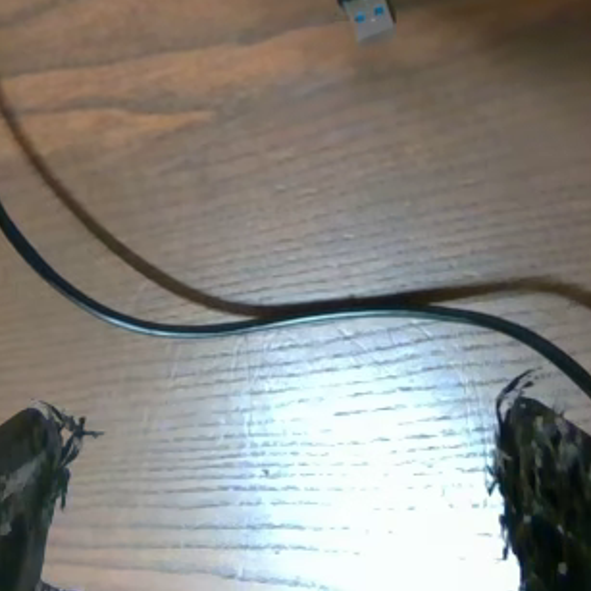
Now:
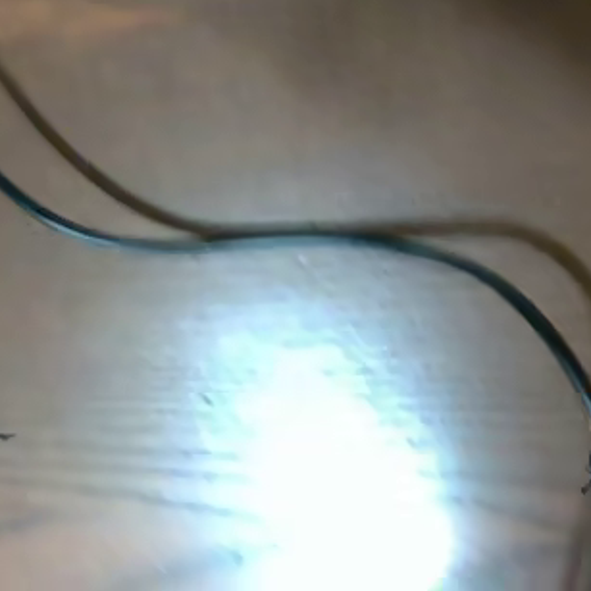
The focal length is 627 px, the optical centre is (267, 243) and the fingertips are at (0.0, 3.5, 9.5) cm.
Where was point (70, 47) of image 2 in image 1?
[113, 152]
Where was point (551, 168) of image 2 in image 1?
[580, 224]
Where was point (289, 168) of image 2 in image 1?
[328, 247]
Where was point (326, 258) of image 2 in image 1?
[368, 328]
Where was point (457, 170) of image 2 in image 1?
[489, 233]
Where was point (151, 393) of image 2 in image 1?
[214, 470]
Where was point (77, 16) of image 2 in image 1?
[117, 124]
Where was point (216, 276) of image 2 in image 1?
[264, 353]
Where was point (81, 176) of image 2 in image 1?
[133, 270]
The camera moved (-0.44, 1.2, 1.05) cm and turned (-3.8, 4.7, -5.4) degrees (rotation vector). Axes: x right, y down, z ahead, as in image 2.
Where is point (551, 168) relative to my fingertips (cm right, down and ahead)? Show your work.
In image 1: (580, 224)
Lens distortion: small
With the camera's turn undone = (580, 224) rotated by (3.8, -4.7, 5.4) degrees = (521, 210)
Shift in y = 210 - 168 = 42 px
Pixels from centre = 210 - 243 = -33 px
Depth = (focal length · move down - pixels from centre · move ahead) / shift = (627 · 1.2 - (-33) · 1.05) / 42 = (752.4 - (-34.65)) / 42 = 787.05 / 42 = 18.7 cm
Right of the camera = (x - centre x) · depth / focal length = (551 - 267) · 18.7 / 627 = 8.5 cm
Down from the camera = (y - centre y) · depth / focal length = (168 - 243) · 18.7 / 627 = -2.2 cm
From the fingertips = (right, down, depth) - fingertips = (8.5, -2.2, 18.7) - (0.0, 3.5, 9.5) = (8.5, -5.7, 9.2) cm
If I closed now, would that point be between the fingertips? no
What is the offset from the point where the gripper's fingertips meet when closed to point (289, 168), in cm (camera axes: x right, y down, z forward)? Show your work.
In image 1: (328, 247)
Lens distortion: small
With the camera's turn undone = (328, 247) rotated by (3.8, -4.7, 5.4) degrees = (278, 209)
Shift in y = 209 - 168 = 41 px
Pixels from centre = 209 - 243 = -34 px
Depth = (focal length · move down - pixels from centre · move ahead) / shift = (627 · 1.2 - (-34) · 1.05) / 41 = (752.4 - (-35.7)) / 41 = 788.1 / 41 = 19.2 cm
Right of the camera = (x - centre x) · depth / focal length = (289 - 267) · 19.2 / 627 = 0.7 cm
Down from the camera = (y - centre y) · depth / focal length = (168 - 243) · 19.2 / 627 = -2.3 cm
From the fingertips = (right, down, depth) - fingertips = (0.7, -2.3, 19.2) - (0.0, 3.5, 9.5) = (0.7, -5.8, 9.7) cm
If I closed now, would that point be between the fingertips? no
